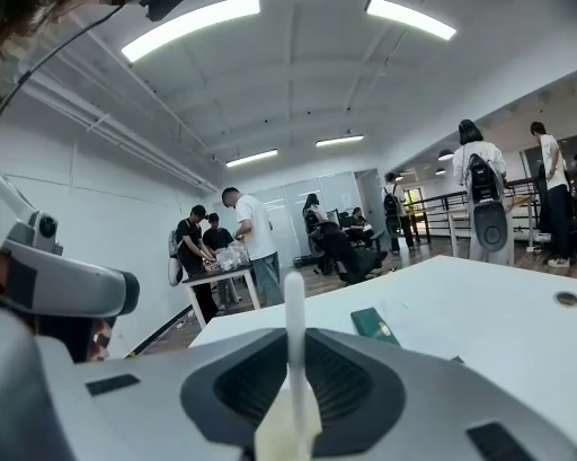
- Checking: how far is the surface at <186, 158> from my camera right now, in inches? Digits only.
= 145
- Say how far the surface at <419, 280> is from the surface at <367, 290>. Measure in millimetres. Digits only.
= 171
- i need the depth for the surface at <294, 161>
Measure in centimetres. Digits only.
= 478
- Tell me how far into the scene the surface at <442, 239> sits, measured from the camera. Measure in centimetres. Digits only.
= 325
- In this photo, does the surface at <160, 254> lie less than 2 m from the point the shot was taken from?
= no
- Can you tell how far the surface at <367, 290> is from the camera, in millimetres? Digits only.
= 480
